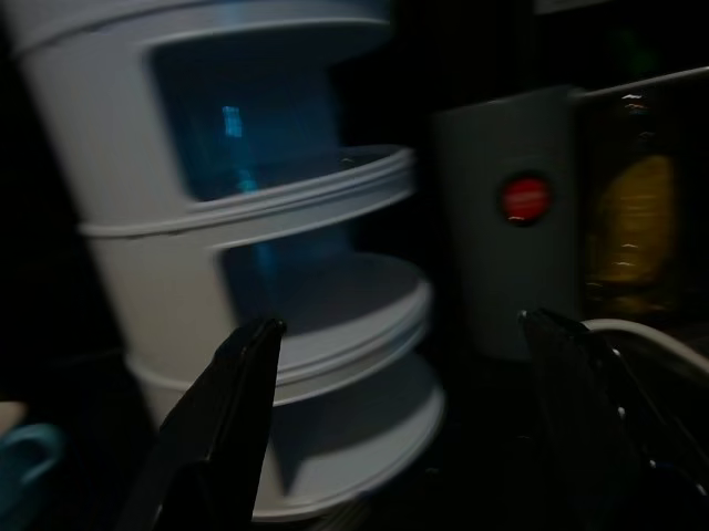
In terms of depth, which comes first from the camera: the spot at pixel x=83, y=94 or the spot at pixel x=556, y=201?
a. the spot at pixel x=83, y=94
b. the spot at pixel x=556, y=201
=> a.
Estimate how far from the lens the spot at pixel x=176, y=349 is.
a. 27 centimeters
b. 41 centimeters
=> a.
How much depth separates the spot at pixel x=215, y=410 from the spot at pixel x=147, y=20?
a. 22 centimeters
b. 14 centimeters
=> b.
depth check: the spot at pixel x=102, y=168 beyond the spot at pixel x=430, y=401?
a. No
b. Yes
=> a.
